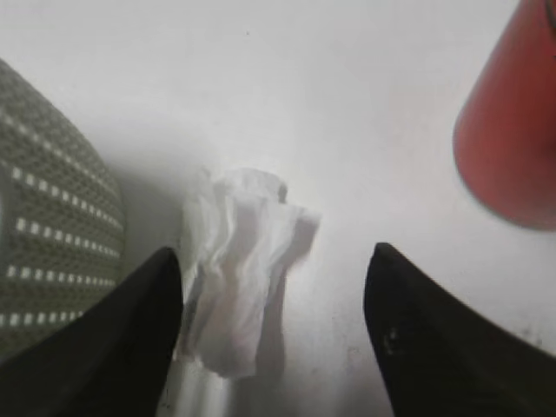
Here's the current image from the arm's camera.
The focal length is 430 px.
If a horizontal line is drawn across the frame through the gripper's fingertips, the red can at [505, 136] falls above it.
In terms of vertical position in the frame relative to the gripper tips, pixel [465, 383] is further down.
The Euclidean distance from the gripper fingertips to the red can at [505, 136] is 2.8 inches.
